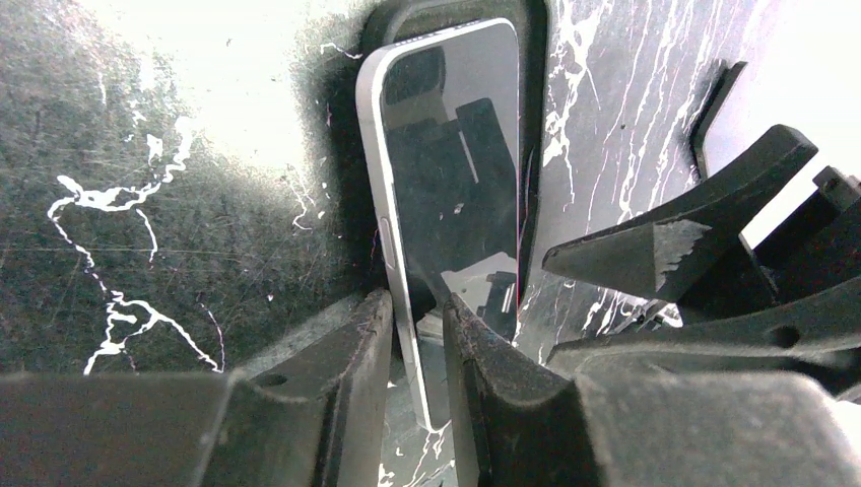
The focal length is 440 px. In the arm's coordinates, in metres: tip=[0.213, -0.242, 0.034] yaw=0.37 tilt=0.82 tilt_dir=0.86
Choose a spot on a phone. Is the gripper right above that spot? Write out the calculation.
Phone: pixel (438, 90)
Where the gripper would land: (415, 299)
Gap right in the picture ≈ 0.010 m
Gap up in the picture ≈ 0.067 m
Picture right, in the arm's axes = (cos(yaw), sin(yaw)) = (cos(0.37), sin(0.37)) = (0.932, 0.362)
Picture up, in the arm's axes = (-sin(yaw), cos(yaw)) = (-0.362, 0.932)
Move = gap right × picture right + gap up × picture up = 0.010 × (0.932, 0.362) + 0.067 × (-0.362, 0.932) = (-0.015, 0.066) m
Target = tip + move = (0.213, -0.242) + (-0.015, 0.066) = (0.198, -0.176) m
Length of the move = √((-0.015)² + 0.066²) = 0.068 m
Lined up (within 0.02 m)? 0.068 ≥ 0.02, so no
